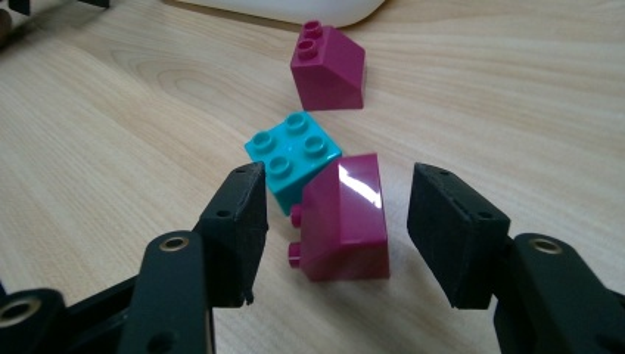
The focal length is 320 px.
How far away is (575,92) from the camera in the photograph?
0.139m

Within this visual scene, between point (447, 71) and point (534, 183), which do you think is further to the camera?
point (447, 71)

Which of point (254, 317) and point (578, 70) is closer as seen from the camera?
point (254, 317)

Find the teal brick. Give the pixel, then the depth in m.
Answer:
(292, 157), 0.128 m

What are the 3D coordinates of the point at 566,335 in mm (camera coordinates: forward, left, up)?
(43, -35, -22)

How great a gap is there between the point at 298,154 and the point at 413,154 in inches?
1.99

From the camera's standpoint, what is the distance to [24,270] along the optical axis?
0.148 metres

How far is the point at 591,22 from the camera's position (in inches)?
6.33

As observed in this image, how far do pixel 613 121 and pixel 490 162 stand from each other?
0.168ft

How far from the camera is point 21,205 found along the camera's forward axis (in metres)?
0.175

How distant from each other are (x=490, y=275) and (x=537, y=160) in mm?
81

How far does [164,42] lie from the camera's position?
0.251 meters

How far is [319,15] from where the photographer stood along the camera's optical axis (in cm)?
19.0

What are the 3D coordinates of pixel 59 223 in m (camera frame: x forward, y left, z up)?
(0.161, 0.128, -0.024)

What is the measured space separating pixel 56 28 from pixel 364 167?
382 millimetres

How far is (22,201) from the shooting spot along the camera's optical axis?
177 mm

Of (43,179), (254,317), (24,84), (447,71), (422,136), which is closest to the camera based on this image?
(254,317)

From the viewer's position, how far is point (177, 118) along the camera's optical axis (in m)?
0.190

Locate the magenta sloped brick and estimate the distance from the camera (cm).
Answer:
[344, 219], 8.7 cm
